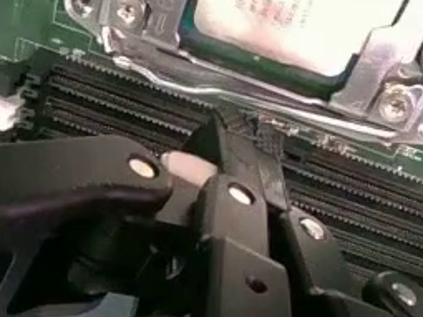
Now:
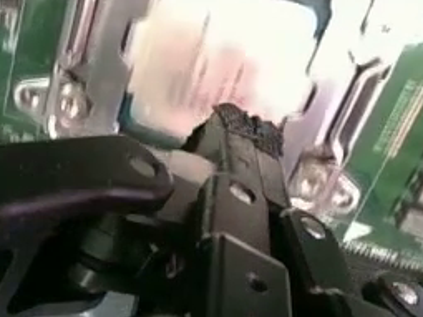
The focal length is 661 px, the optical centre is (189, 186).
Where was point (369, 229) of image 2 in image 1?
out of view
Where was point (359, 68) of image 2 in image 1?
out of view
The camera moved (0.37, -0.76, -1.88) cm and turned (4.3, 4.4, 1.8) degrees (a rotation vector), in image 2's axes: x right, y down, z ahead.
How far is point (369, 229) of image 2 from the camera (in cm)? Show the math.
Match in image 1: out of view, so can't triangulate
Estimated depth ≈ 19.7 cm
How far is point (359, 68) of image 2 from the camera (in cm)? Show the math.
Match in image 1: out of view, so can't triangulate
Estimated depth ≈ 16.8 cm
